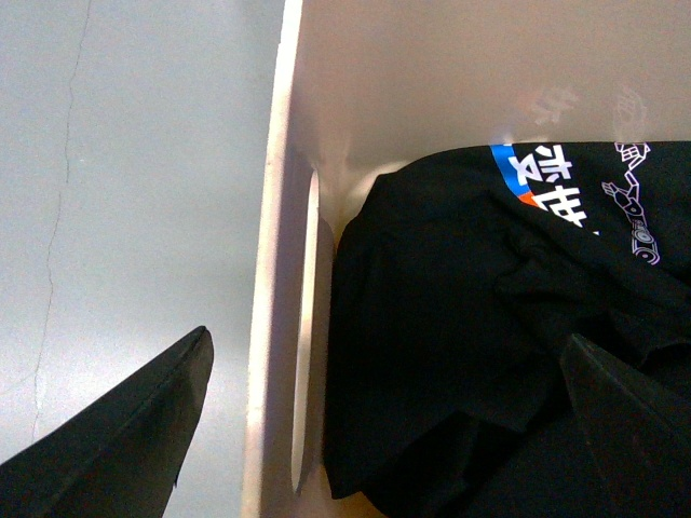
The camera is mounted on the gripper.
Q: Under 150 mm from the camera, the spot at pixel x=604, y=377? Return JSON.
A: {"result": true}
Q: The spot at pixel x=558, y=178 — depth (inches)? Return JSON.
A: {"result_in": 10.5}
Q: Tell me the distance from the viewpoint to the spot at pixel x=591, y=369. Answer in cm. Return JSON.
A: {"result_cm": 9.0}
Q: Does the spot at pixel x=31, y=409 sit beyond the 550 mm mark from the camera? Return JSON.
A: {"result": false}
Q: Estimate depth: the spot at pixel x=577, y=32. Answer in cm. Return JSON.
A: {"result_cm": 16.9}
